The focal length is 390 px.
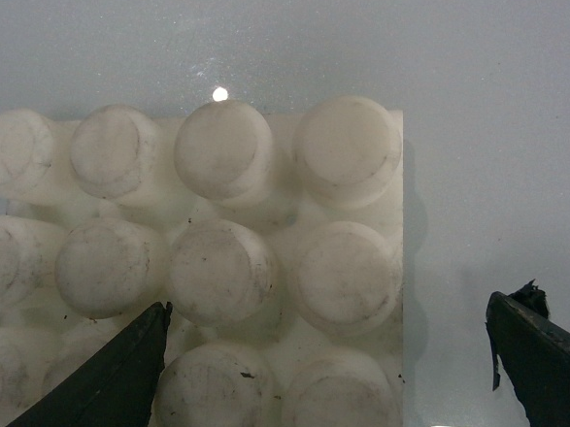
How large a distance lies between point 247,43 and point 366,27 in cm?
4.2

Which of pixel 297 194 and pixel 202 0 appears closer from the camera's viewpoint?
pixel 297 194

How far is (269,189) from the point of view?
10.6 centimetres

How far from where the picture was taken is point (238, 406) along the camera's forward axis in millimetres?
86

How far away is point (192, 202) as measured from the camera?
11.2 centimetres

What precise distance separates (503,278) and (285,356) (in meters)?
0.07

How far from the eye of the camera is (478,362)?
0.358ft

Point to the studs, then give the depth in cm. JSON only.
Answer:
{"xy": [221, 269], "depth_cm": 9.3}

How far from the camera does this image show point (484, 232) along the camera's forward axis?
0.12 meters

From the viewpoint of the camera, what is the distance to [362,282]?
0.09 metres

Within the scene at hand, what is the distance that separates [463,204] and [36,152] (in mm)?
125

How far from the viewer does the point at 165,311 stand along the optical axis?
10.1 cm

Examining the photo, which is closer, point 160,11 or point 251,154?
point 251,154

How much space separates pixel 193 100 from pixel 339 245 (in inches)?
3.23

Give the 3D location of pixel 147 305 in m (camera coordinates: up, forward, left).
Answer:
(-0.024, 0.101, 0.036)

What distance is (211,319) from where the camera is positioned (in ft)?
0.30

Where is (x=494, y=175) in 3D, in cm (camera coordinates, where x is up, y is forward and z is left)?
(1.2, 11.8, -6.3)

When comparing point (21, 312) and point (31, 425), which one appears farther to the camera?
point (21, 312)
